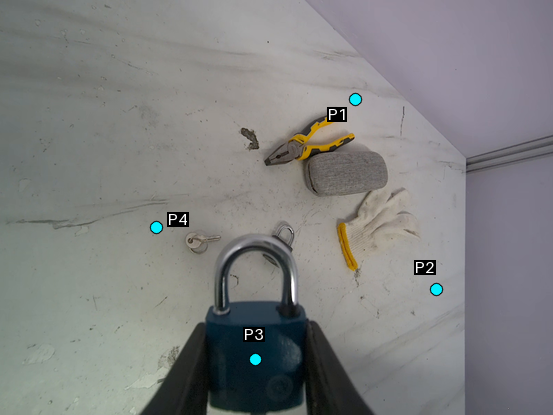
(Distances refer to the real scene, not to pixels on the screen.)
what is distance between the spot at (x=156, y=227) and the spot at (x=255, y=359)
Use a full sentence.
As the crow flies, the spot at (x=156, y=227) to the spot at (x=255, y=359) is 190 mm.
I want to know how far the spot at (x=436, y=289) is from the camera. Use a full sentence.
The range from the camera to the spot at (x=436, y=289) is 496 mm.
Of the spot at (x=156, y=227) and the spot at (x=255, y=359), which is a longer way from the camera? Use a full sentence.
Of the spot at (x=156, y=227) and the spot at (x=255, y=359), the one farther from the camera is the spot at (x=156, y=227).
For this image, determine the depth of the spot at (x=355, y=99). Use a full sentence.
The depth of the spot at (x=355, y=99) is 436 mm.
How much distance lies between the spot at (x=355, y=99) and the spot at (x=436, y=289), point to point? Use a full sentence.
The real-world distance between the spot at (x=355, y=99) and the spot at (x=436, y=289) is approximately 384 mm.
